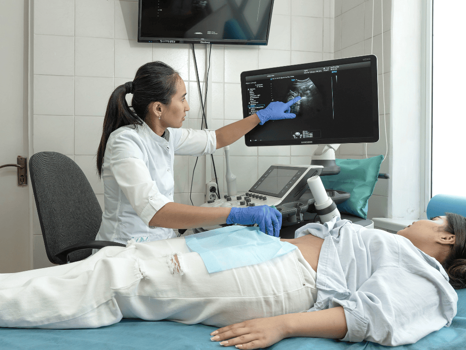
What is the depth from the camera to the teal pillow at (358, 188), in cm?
174.9
